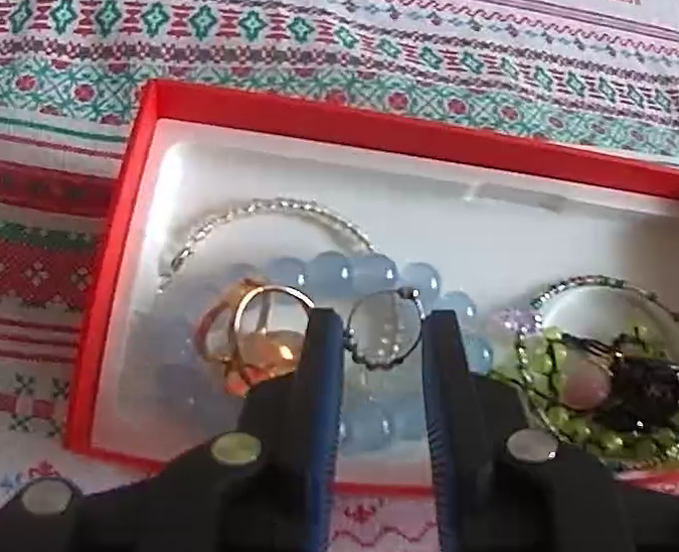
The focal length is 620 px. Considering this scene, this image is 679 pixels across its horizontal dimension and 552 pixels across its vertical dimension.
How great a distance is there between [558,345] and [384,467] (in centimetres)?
5.9

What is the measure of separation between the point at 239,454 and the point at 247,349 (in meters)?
0.053

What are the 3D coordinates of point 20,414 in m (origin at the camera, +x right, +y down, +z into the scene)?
(-0.091, 0.043, 0.159)

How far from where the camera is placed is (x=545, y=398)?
0.509ft

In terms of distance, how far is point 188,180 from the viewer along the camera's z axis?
0.519 ft

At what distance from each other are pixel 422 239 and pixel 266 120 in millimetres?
53

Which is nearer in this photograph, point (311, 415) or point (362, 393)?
point (311, 415)

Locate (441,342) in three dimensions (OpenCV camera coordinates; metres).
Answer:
(0.018, 0.012, 0.112)

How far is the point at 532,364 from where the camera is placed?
0.159 meters

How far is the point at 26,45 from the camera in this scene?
0.192 m

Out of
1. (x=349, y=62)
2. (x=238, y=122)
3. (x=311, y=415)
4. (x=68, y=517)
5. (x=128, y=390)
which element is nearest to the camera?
(x=68, y=517)

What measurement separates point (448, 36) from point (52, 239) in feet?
0.583

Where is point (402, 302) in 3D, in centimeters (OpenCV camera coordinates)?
(1.6, 0.7, 15.7)

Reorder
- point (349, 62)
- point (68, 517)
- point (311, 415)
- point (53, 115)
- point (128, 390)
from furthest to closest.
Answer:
point (349, 62), point (53, 115), point (128, 390), point (311, 415), point (68, 517)

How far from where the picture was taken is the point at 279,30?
212mm

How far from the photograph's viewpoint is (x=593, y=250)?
0.176 m

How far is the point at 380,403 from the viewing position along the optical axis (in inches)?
5.81

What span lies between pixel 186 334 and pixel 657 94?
251 mm

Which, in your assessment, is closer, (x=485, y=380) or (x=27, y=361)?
(x=485, y=380)

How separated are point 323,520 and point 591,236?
13.2cm

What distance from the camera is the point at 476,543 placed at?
0.074 m

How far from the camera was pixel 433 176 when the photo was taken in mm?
168
